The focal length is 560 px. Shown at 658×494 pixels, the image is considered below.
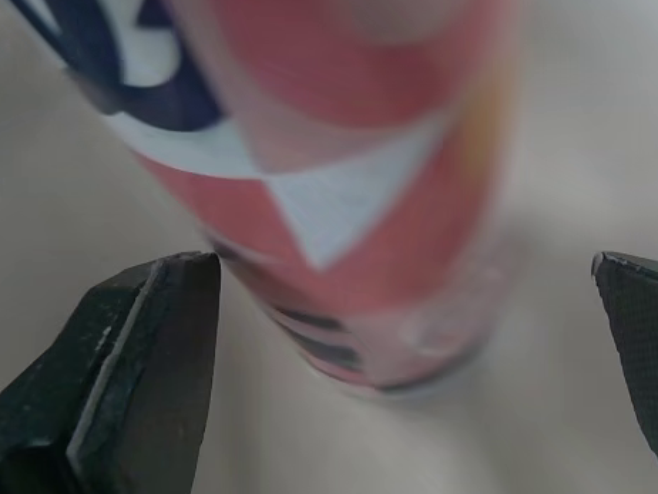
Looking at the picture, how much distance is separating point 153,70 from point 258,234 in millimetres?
28

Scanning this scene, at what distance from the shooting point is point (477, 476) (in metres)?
0.132

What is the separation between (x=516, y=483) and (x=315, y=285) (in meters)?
0.077

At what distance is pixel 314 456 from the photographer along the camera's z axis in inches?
5.63

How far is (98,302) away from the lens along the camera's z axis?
2.81 inches

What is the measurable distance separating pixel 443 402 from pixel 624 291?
65 millimetres

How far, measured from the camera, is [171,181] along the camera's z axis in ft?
0.261

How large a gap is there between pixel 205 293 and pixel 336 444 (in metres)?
0.075

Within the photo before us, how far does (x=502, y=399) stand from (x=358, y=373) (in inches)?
1.45

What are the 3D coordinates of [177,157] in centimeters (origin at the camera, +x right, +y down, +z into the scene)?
(-2.0, -1.2, 7.2)

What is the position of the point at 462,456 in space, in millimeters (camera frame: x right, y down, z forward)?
(32, 51, 136)

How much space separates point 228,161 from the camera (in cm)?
7.0

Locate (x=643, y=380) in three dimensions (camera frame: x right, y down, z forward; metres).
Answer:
(0.049, 0.021, 0.085)

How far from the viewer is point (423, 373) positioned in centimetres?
14.1

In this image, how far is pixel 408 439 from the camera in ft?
0.463

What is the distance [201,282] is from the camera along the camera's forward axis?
0.085 meters

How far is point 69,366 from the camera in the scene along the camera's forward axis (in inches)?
2.47
